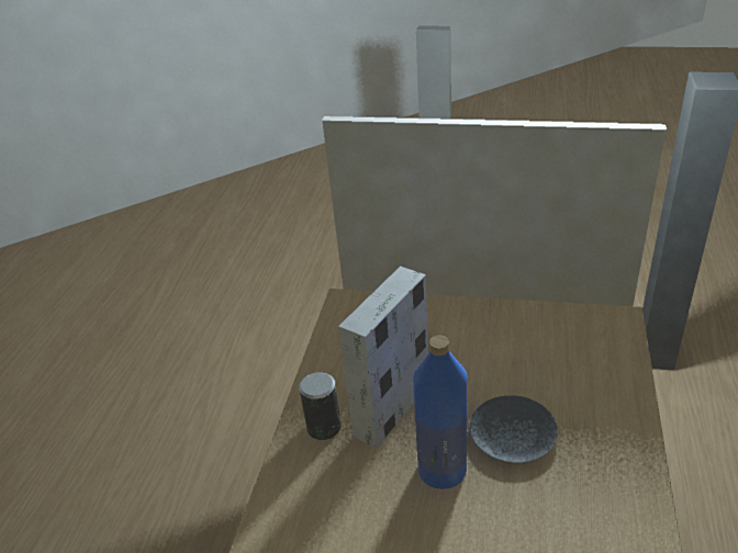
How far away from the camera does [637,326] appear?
5.141 feet

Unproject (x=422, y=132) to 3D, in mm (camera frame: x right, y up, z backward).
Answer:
(120, 324, -1625)

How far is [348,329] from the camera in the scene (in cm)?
120.8

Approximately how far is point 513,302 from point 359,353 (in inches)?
22.36

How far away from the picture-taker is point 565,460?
1.300 meters

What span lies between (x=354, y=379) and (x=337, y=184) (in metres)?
0.626

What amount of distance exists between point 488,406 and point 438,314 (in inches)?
12.31

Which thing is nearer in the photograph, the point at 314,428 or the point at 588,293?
the point at 314,428

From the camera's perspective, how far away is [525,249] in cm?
176.1

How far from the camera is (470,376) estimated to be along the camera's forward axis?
148.7 cm

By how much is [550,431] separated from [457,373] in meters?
0.311

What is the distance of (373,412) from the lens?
4.270ft

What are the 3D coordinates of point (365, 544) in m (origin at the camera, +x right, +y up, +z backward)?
(-0.006, -0.444, -1.201)

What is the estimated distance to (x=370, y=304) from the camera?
125.7 centimetres

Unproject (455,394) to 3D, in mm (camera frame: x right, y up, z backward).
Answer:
(136, -186, -1137)

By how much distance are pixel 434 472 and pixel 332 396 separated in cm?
23.0

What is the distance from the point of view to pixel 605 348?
1521 millimetres

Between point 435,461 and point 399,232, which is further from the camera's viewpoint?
point 399,232

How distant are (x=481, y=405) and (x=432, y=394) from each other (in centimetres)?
29.4

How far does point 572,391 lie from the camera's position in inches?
56.36

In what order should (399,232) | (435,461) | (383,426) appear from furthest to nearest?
(399,232) > (383,426) > (435,461)

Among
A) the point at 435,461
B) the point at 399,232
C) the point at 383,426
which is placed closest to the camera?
the point at 435,461
